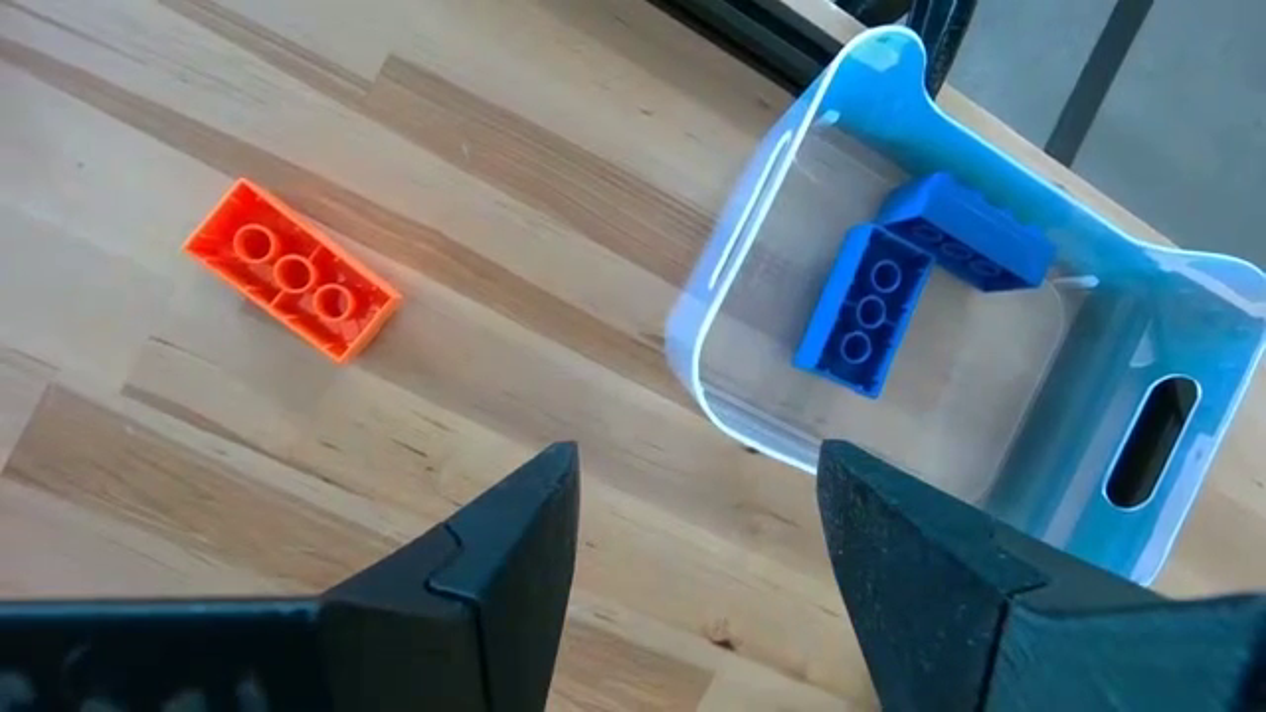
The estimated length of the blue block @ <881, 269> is 6.4 centimetres.
